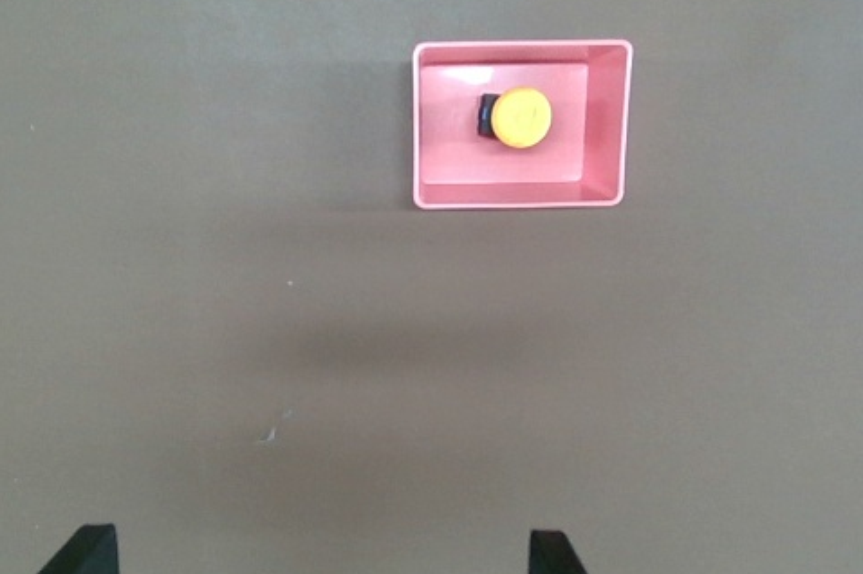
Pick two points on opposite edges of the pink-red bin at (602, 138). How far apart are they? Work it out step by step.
Real size ≈ 15.4 cm
Opposite edges: (414, 125), (625, 125)
Size in pixels = 625 - 414 = 211 px
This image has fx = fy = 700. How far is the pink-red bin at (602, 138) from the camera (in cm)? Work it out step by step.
Depth = focal length × real size / size in pixels = 700 × 15.4 / 211 = 51.1 cm
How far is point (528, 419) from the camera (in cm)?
59.7
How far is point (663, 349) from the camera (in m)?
0.58
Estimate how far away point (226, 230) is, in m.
0.56
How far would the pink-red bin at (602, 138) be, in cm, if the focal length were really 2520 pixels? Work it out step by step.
Depth = focal length × real size / size in pixels = 2520 × 15.4 / 211 = 183.9 cm
